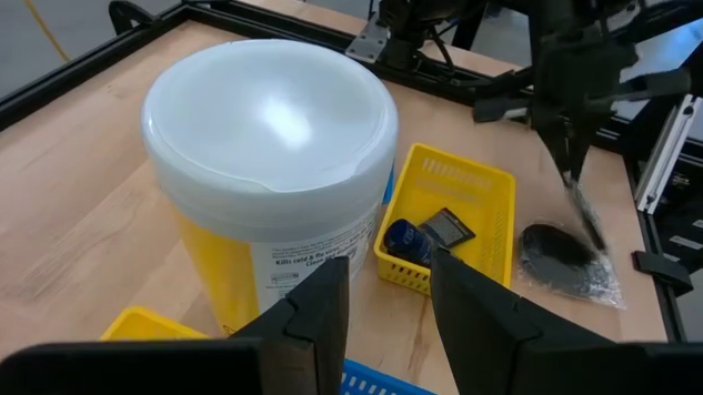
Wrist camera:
Not the pixel distance, the real one: how far is the big white tub seen at (274, 164) from point (418, 381)? Use cm. Just the number.
23.9
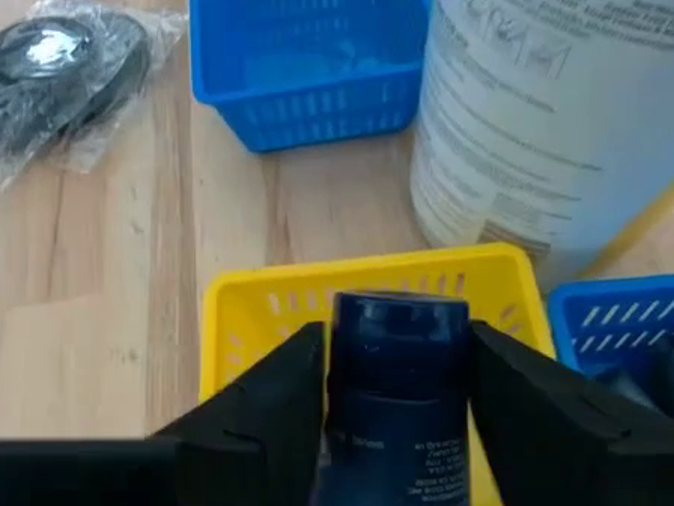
Not the pixel distance, the real one: how far is point (491, 136) from point (352, 405)? Use cm. Just the number.
9.3
